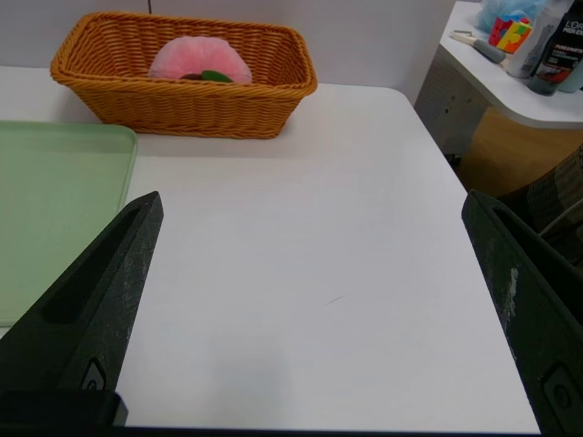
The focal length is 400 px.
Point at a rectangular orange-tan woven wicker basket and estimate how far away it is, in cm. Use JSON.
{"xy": [116, 40], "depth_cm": 53.9}
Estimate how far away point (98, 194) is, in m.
0.406
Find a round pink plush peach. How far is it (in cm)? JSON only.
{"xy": [191, 55], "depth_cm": 44.3}
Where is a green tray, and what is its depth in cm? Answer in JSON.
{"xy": [5, 189], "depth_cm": 39.7}
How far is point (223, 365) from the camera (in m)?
0.303
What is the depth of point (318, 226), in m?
0.416
